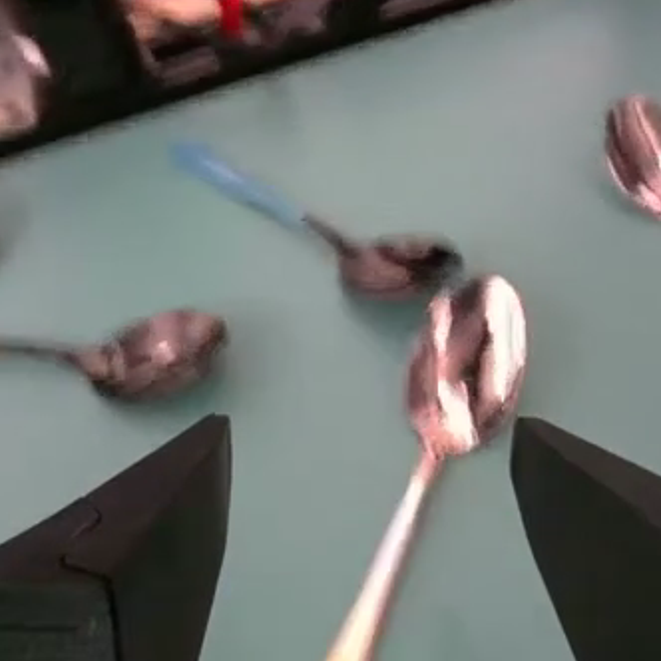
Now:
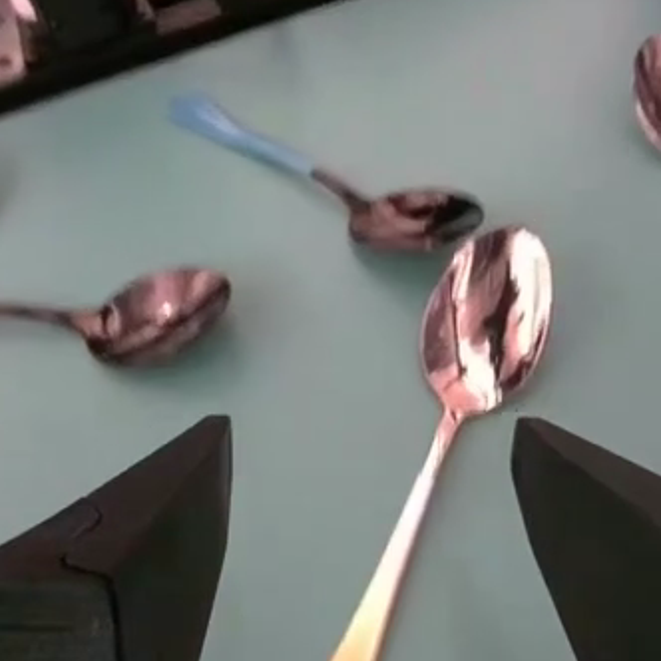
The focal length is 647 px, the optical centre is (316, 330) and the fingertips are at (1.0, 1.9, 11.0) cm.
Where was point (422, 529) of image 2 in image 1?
[406, 554]
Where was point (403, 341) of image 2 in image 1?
[388, 385]
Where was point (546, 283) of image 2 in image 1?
[520, 331]
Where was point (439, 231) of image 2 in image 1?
[422, 278]
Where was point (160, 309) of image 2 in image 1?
[160, 351]
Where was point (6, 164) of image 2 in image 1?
[15, 208]
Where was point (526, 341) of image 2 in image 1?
[501, 385]
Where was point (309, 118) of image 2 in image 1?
[302, 167]
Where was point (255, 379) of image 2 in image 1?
[251, 415]
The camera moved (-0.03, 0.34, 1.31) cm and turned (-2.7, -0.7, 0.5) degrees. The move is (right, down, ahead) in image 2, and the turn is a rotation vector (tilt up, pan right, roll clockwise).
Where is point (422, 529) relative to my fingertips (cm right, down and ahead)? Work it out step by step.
In image 1: (406, 554)
Lens distortion: small
Corrected for the turn = (406, 554) rotated by (2.7, 0.7, -0.5) degrees = (414, 520)
Shift in y = 520 - 529 = -9 px, too small to triangulate
Depth ≈ 15.7 cm
Right of the camera = (x - centre x) · depth / focal length = (422 - 316) · 15.7 / 647 = 2.6 cm
Down from the camera = (y - centre y) · depth / focal length = (529 - 330) · 15.7 / 647 = 4.8 cm
From the fingertips = (right, down, depth) - fingertips = (2.6, 4.8, 15.7) - (1.0, 1.9, 11.0) = (1.6, 2.9, 4.7) cm
Would closing now pinch that exact spot? no
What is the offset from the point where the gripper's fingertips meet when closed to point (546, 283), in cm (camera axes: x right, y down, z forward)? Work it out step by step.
In image 1: (520, 331)
Lens distortion: small
Corrected for the turn = (520, 331) rotated by (2.7, 0.7, -0.5) degrees = (529, 299)
Shift in x = 529 - 546 = -17 px
Pixels from centre = 529 - 316 = 213 px
Depth = (focal length · move right - pixels from centre · move ahead) / shift = (647 · (-0.03) - 213 · 1.31) / (-17) = (-19.41 - 279.03) / (-17) = -298.44 / (-17) = 17.6 cm
Right of the camera = (x - centre x) · depth / focal length = (546 - 316) · 17.6 / 647 = 6.3 cm
Down from the camera = (y - centre y) · depth / focal length = (283 - 330) · 17.6 / 647 = -1.3 cm
From the fingertips = (right, down, depth) - fingertips = (6.3, -1.3, 17.6) - (1.0, 1.9, 11.0) = (5.3, -3.2, 6.6) cm
Would closing now pinch that exact spot? no
